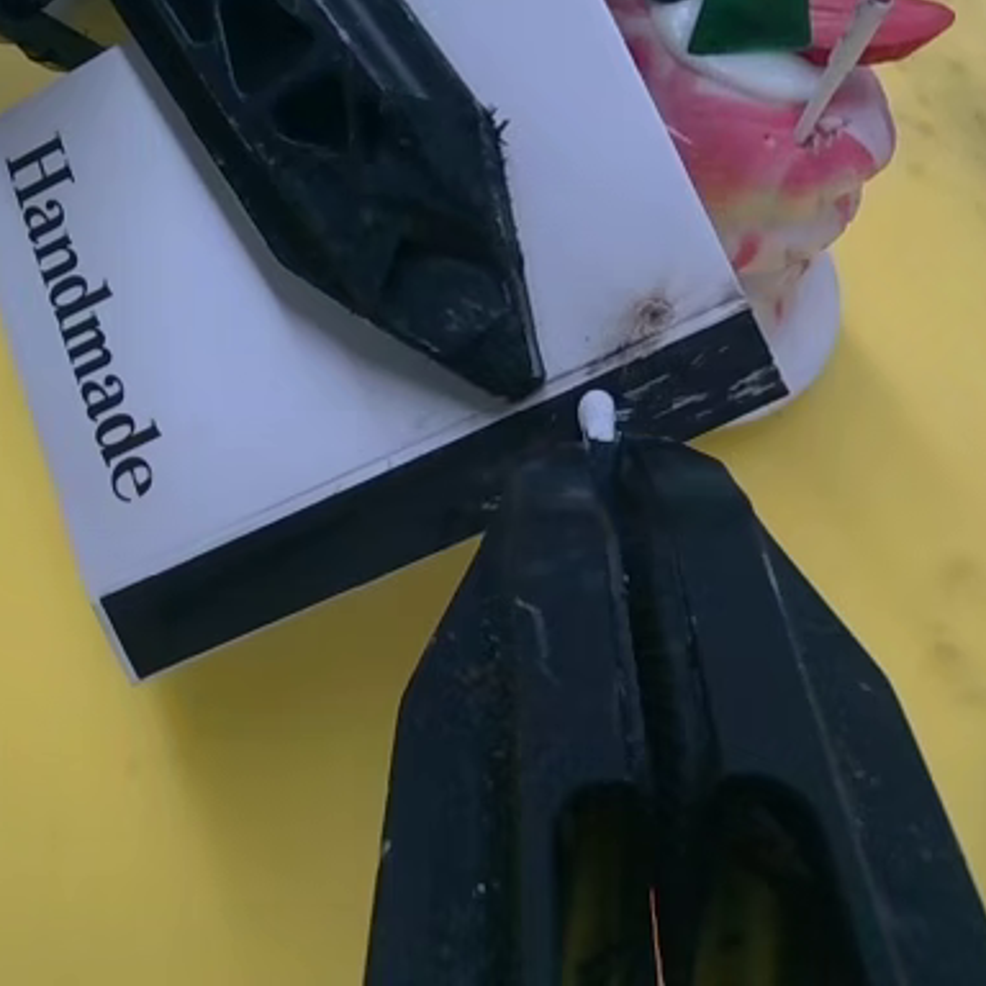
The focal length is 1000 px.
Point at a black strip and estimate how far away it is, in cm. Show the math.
Pixel: (712, 376)
Endpoints: (121, 641), (768, 352)
Apparent size = sqrt((768 - 121)^2 + (641 - 352)^2) = 709 px
Physical size: about 8.4 cm
Distance = focal length * physical size / apparent size = 1000 * 8.4 / 709 = 11.8 cm
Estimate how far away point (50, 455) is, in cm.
12.5
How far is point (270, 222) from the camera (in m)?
0.116
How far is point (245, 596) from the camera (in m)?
0.119
